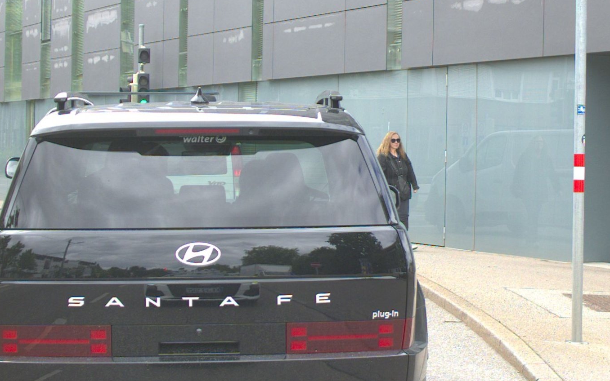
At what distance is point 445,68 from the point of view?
2390 cm

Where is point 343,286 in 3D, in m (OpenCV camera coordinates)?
(0.14, 0.35, 5.68)

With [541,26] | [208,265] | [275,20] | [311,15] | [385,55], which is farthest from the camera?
[275,20]

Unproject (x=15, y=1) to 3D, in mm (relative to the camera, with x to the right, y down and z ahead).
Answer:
(-8970, -5816, 47653)

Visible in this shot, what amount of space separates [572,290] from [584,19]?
18.8 ft

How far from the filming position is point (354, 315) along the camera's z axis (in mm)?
5755

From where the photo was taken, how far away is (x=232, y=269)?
18.2ft

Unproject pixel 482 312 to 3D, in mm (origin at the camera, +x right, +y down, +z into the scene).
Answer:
(1510, 1032, 13077)

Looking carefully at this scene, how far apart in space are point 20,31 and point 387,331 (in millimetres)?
43007

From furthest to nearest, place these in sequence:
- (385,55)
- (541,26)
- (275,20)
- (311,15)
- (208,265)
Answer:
(275,20), (311,15), (385,55), (541,26), (208,265)

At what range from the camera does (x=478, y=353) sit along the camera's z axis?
37.0 ft

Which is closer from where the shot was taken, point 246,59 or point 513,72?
point 513,72

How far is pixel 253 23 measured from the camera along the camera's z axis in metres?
30.5

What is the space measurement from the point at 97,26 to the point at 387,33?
16.4m

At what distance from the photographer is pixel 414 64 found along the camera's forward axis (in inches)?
968

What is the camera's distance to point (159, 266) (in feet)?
18.5

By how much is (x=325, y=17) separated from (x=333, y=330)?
872 inches

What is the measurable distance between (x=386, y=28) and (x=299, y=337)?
1978 cm

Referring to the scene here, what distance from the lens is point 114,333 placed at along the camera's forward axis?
568cm

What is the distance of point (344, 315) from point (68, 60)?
1472 inches

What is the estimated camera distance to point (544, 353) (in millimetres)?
10638

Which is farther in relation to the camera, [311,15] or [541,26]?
[311,15]
